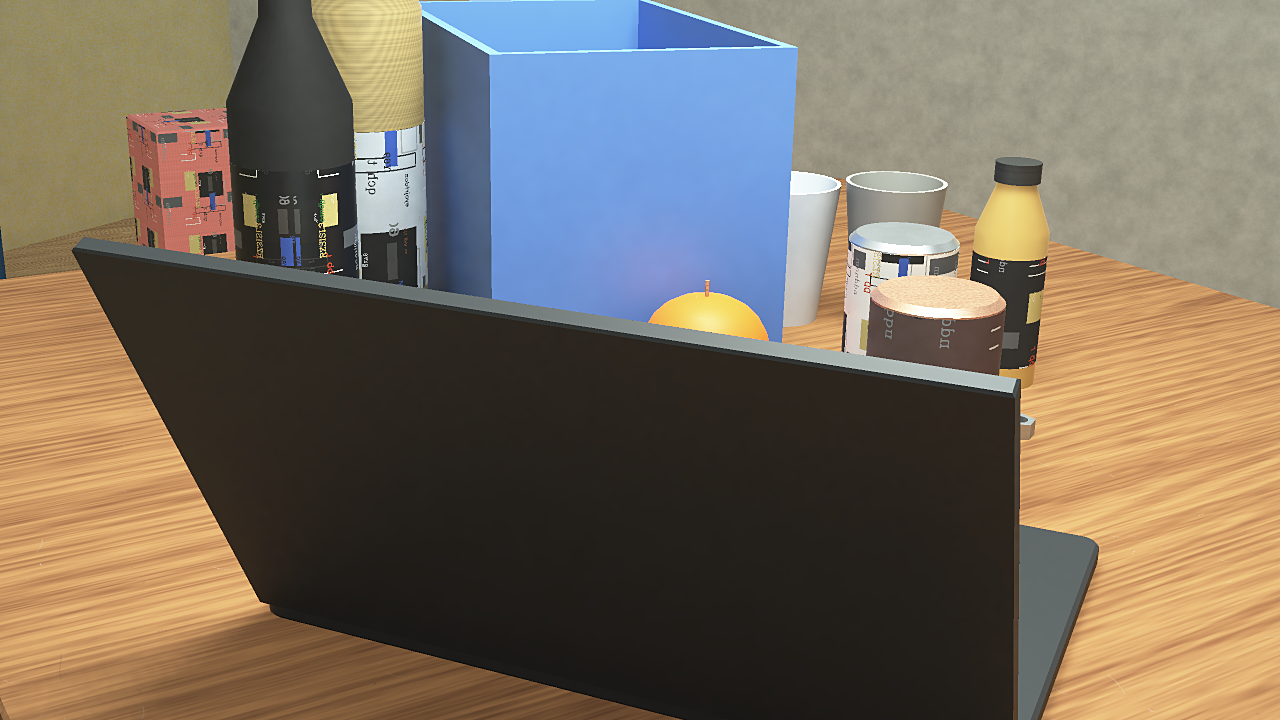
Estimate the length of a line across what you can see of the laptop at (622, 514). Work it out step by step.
Actual size ≈ 42.3 cm
Endpoints: (177, 446), (1088, 585)
Size in the image = √((1088 - 177)² + (585 - 446)²) = 922 px
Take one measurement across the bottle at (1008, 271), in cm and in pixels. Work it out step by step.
Actual size ≈ 4.7 cm
Endpoints: (971, 267), (1044, 275)
Size in the image = √((1044 - 971)² + (275 - 267)²) = 73 px
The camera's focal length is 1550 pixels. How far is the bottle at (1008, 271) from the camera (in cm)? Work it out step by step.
Depth = focal length × actual size / size in the image = 1550 × 4.7 / 73 = 99.8 cm
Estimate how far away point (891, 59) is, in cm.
421.5
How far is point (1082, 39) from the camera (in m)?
3.966
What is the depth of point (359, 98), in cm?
101.4
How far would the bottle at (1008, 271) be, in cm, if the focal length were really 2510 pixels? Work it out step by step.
Depth = focal length × actual size / size in the image = 2510 × 4.7 / 73 = 161.6 cm
